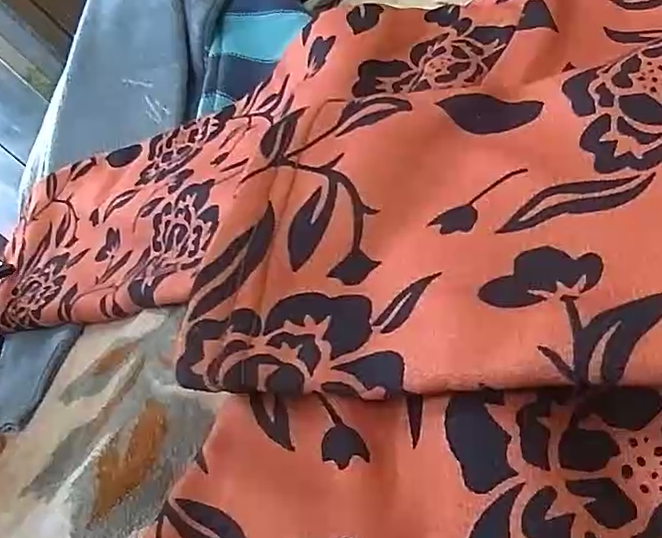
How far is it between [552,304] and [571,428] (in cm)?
2.6

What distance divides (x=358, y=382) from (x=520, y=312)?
0.134 ft

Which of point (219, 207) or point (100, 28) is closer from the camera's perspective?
point (219, 207)

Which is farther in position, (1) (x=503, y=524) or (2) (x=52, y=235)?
(2) (x=52, y=235)

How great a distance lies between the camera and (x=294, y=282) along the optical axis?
0.567 ft

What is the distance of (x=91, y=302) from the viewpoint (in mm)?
311

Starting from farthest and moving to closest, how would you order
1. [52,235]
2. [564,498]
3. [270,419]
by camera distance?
[52,235] > [270,419] > [564,498]

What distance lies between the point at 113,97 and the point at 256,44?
117 mm

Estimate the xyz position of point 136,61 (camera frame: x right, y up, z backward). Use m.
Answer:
(-0.143, 0.161, -0.425)

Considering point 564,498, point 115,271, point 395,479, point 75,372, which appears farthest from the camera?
point 115,271

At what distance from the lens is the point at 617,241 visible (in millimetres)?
127

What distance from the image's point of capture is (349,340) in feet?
0.49

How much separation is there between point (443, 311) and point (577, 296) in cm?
3.1

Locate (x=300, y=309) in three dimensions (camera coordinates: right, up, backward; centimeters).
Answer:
(-0.8, -1.1, -16.6)

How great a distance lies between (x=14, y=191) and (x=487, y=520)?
3.159 ft

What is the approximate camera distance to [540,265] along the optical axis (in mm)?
135

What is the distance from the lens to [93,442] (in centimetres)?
21.6

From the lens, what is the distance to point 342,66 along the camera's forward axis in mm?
259

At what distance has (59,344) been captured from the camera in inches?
12.90

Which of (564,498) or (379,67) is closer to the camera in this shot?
(564,498)

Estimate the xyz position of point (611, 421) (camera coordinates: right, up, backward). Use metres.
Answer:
(0.053, -0.027, -0.105)

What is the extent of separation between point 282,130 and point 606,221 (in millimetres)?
121

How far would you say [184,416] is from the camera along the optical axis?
19.1cm
